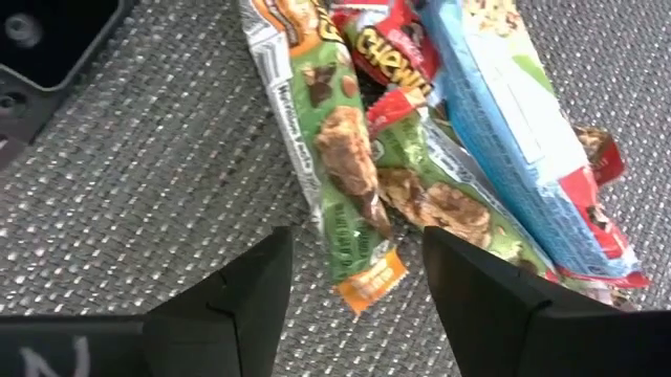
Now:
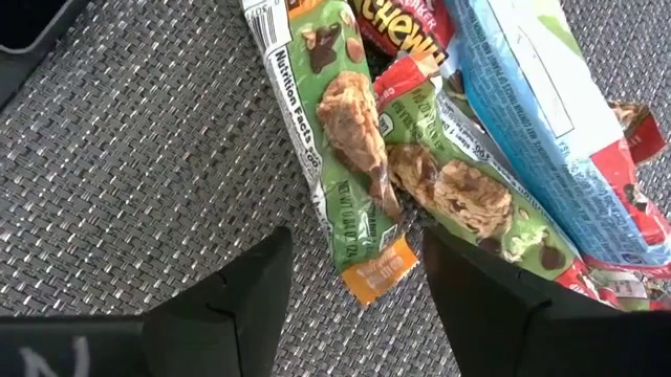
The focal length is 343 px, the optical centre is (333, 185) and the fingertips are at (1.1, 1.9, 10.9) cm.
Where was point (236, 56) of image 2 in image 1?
[242, 85]
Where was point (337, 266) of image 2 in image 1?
[333, 279]
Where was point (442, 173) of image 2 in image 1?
[428, 194]
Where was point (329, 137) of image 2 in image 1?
[327, 165]
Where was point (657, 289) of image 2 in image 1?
[622, 297]
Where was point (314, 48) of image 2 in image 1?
[313, 85]
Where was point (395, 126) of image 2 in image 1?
[386, 151]
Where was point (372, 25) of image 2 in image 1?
[366, 59]
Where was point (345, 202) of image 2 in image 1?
[341, 222]
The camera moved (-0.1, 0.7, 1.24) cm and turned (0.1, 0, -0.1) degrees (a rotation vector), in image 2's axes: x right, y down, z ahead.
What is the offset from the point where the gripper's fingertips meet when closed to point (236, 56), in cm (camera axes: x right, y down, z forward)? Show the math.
Match in image 1: (242, 85)
Lens distortion: small
Without the rotation = (242, 85) rotated by (-0.1, 0, 0.1) degrees = (242, 85)
Disparity in y = 85 − 56 = 29 px
Pixels from centre = 85 − 185 = -100 px
Depth = (focal length × move down − pixels from centre × move ahead) / disparity = (343 × 0.7 − (-100) × 1.24) / 29 = (240.1 − (-124)) / 29 = 364.1 / 29 = 12.6 cm
Right of the camera = (x − centre x) × depth / focal length = (236 − 333) × 12.6 / 343 = -3.6 cm
Down from the camera = (y − centre y) × depth / focal length = (56 − 185) × 12.6 / 343 = -4.7 cm
Offset = (right, down, depth) − fingertips = (-3.6, -4.7, 12.6) − (1.1, 1.9, 10.9) = (-4.7, -6.6, 1.7) cm
Would the fingertips close on that exact spot? no
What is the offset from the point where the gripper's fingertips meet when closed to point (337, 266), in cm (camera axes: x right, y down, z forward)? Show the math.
Match in image 1: (333, 279)
Lens distortion: small
Without the rotation = (333, 279) rotated by (-0.1, 0, 0.1) degrees = (333, 280)
Disparity in y = 280 − 266 = 14 px
Pixels from centre = 280 − 185 = 95 px
Depth = (focal length × move down − pixels from centre × move ahead) / disparity = (343 × 0.7 − 95 × 1.24) / 14 = (240.1 − 117.8) / 14 = 122.3 / 14 = 8.7 cm
Right of the camera = (x − centre x) × depth / focal length = (337 − 333) × 8.7 / 343 = 0.1 cm
Down from the camera = (y − centre y) × depth / focal length = (266 − 185) × 8.7 / 343 = 2.1 cm
Offset = (right, down, depth) − fingertips = (0.1, 2.1, 8.7) − (1.1, 1.9, 10.9) = (-1.0, 0.2, -2.2) cm
Would the fingertips close on that exact spot? yes
